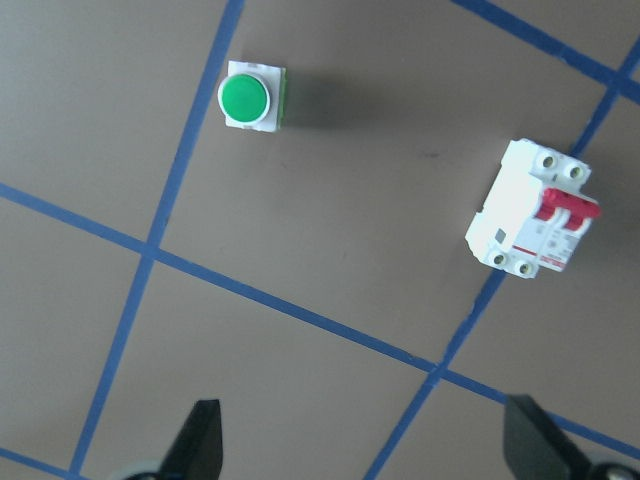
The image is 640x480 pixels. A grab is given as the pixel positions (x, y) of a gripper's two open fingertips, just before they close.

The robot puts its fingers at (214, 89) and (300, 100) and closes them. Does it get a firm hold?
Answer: Yes

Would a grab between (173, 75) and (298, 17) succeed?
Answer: No

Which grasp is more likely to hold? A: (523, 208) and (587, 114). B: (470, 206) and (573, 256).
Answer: B

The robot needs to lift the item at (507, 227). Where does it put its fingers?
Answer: [[475, 196], [587, 234]]

